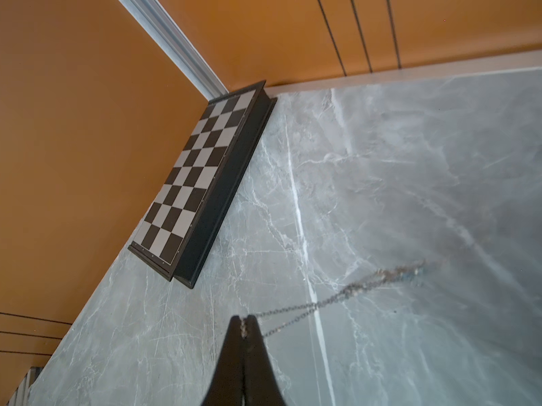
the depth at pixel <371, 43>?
296 mm
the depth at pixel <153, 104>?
487 mm
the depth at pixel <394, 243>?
199 mm
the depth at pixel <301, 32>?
328 mm
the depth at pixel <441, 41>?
261 mm
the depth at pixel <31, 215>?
385 mm
